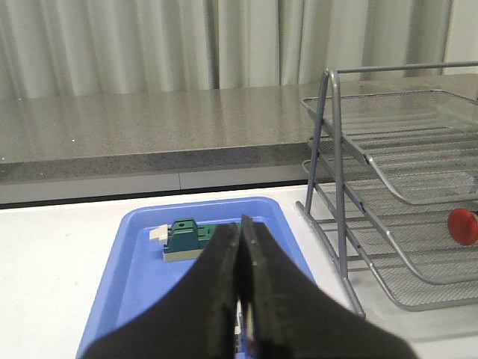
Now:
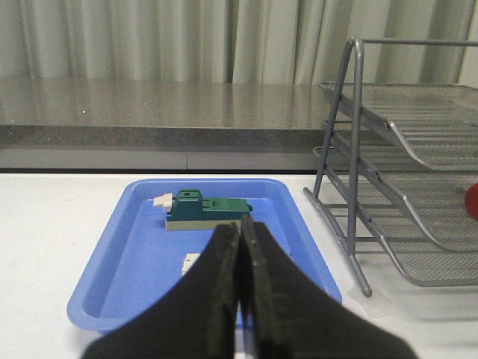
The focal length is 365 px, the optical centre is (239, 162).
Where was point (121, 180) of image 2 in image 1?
[116, 209]
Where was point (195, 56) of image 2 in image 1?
[180, 64]
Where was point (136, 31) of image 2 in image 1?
[118, 45]
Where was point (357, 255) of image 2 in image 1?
[350, 274]
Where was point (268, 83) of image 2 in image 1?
[255, 86]
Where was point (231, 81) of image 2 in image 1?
[218, 87]
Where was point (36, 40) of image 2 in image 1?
[19, 62]
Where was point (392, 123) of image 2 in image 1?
[371, 159]
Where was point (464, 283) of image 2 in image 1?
[450, 304]
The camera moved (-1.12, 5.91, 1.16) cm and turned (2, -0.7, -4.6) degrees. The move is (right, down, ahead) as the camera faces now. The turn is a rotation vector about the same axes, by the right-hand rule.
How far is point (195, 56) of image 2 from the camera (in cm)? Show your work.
In image 1: (180, 64)
Lens distortion: small
With the camera's turn undone = (180, 64) rotated by (-2, 0.7, 4.6) degrees = (193, 74)
Parallax in y = 74 - 56 = 18 px
Pixels from centre = 74 - 162 = -88 px
Depth = (focal length × move down - pixels from centre × move ahead) / parallax = (365 × 5.91 - (-88) × 1.16) / 18 = (2157.15 - (-102.08)) / 18 = 2259.23 / 18 = 125.5 cm
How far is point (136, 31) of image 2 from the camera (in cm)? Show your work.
In image 1: (118, 45)
Lens distortion: small
With the camera's turn undone = (118, 45) rotated by (-2, 0.7, 4.6) degrees = (133, 50)
Parallax in y = 50 - 31 = 19 px
Pixels from centre = 50 - 162 = -112 px
Depth = (focal length × move down - pixels from centre × move ahead) / parallax = (365 × 5.91 - (-112) × 1.16) / 19 = (2157.15 - (-129.92)) / 19 = 2287.07 / 19 = 120.4 cm
